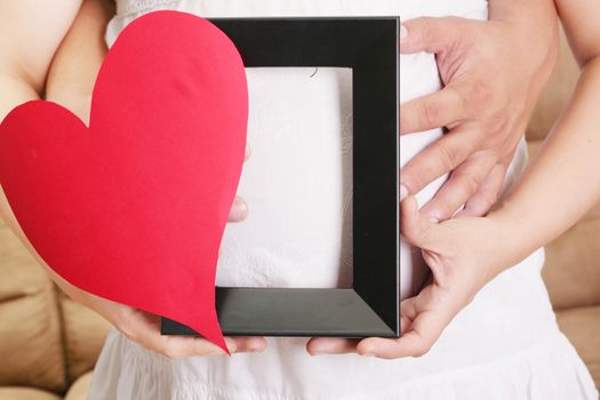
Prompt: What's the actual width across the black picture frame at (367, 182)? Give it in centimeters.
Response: 22.0 centimeters

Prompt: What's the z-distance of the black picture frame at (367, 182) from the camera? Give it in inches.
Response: 30.2 inches

